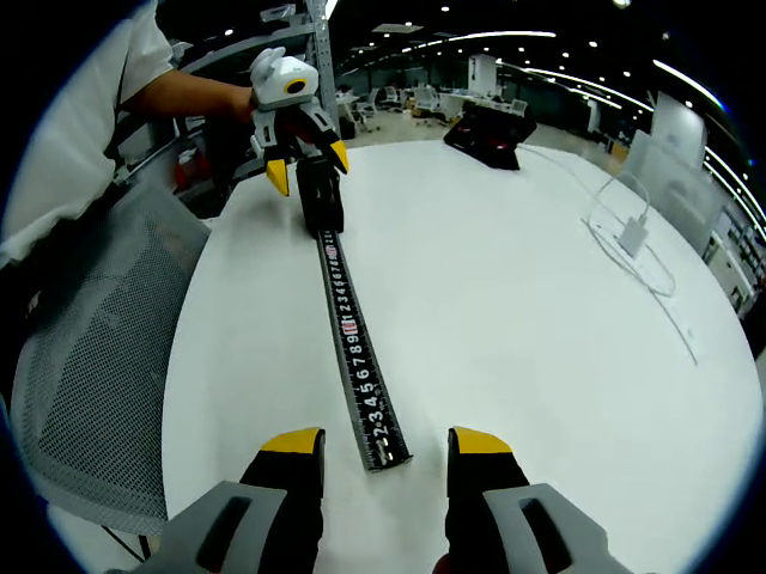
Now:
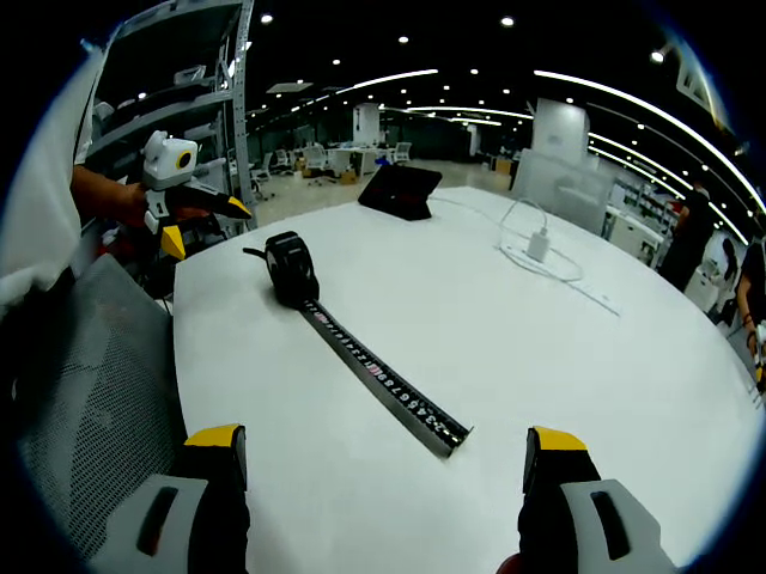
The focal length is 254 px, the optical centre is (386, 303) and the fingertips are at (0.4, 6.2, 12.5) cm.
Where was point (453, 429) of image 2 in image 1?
[394, 443]
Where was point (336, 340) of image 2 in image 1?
[330, 280]
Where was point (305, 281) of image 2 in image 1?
[330, 208]
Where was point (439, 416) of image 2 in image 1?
[387, 418]
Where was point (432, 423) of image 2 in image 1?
[374, 423]
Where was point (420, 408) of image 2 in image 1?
[372, 396]
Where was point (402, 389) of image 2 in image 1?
[366, 363]
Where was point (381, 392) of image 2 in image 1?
[341, 358]
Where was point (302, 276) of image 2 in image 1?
[326, 202]
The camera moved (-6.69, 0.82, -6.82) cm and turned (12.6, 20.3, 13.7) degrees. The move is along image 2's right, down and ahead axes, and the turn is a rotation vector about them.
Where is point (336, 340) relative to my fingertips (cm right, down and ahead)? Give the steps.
In image 1: (330, 280)
Lens distortion: small
Without the rotation = (330, 280) rotated by (-12.6, -20.3, -13.7) degrees = (224, 366)
Parallax in x = 224 - 336 = -112 px
Pixels from centre = 224 - 386 = -162 px
Depth = (focal length * move right - pixels from centre * move ahead) / parallax = (254 * (-6.69) - (-162) * (-6.82)) / (-112) = (-1699.26 - 1104.84) / (-112) = -2804.1 / (-112) = 25.0 cm
Right of the camera = (x - centre x) * depth / focal length = (336 - 386) * 25.0 / 254 = -4.9 cm
Down from the camera = (y - centre y) * depth / focal length = (340 - 303) * 25.0 / 254 = 3.6 cm
From the fingertips = (right, down, depth) - fingertips = (-4.9, 3.6, 25.0) - (0.4, 6.2, 12.5) = (-5.3, -2.6, 12.5) cm
Would the fingertips close on that exact spot? no
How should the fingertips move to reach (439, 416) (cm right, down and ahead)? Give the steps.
In image 1: (387, 418)
Lens distortion: small
Without the rotation = (387, 418) rotated by (-12.6, -20.3, -13.7) degrees = (328, 509)
Parallax in x = 328 - 439 = -111 px
Pixels from centre = 328 - 386 = -58 px
Depth = (focal length * move right - pixels from centre * move ahead) / parallax = (254 * (-6.69) - (-58) * (-6.82)) / (-111) = (-1699.26 - 395.56) / (-111) = -2094.82 / (-111) = 18.9 cm
Right of the camera ≈ 4.3 cm
Down from the camera ≈ 9.2 cm
From the fingertips = (right, down, depth) - fingertips = (4.3, 9.2, 18.9) - (0.4, 6.2, 12.5) = (3.9, 3.0, 6.4) cm
Would the fingertips close on that exact spot? no
